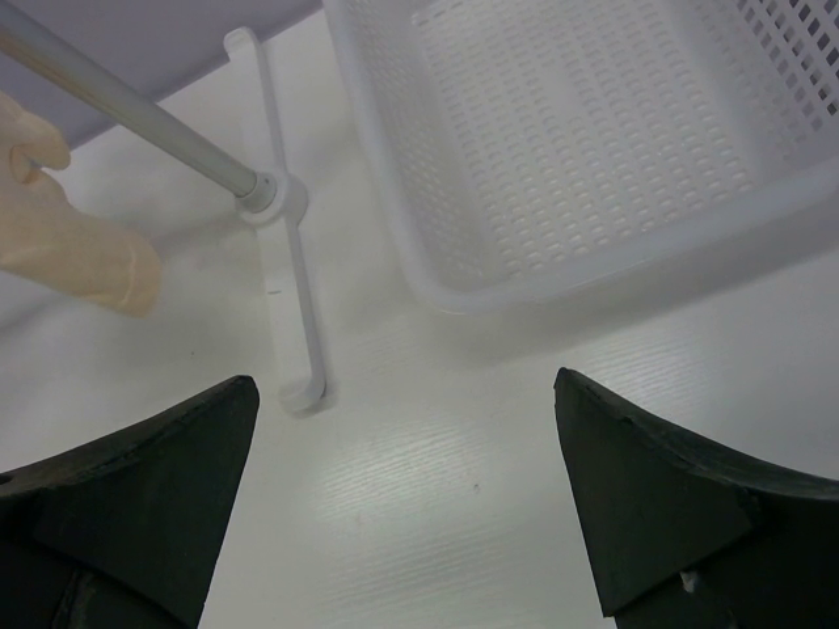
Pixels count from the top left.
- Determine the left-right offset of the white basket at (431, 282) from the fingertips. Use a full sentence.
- The lateral shift required before the jaws line up with the white basket at (431, 282) is 0.4 in to the right.
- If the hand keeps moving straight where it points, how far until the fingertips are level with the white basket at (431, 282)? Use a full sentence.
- Looking down the gripper's axis, the fingertips are behind the white basket at (431, 282) by 4.5 in.
